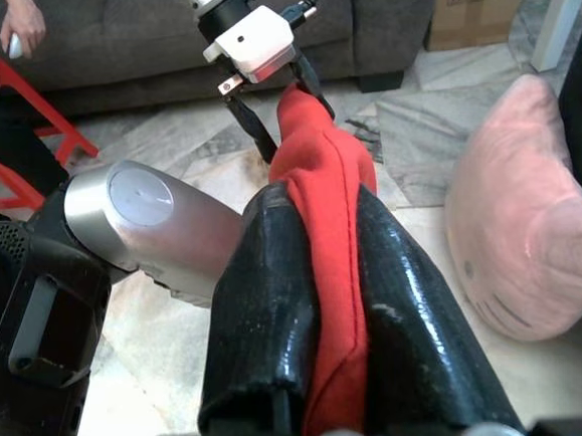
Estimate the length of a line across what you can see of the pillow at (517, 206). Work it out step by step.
Actual size ≈ 44.0 cm
Endpoints: (517, 80), (517, 339)
Size in pixels = 339 − 80 = 259 px
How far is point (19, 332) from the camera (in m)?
0.198
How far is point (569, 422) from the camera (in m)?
0.064
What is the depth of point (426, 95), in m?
1.166
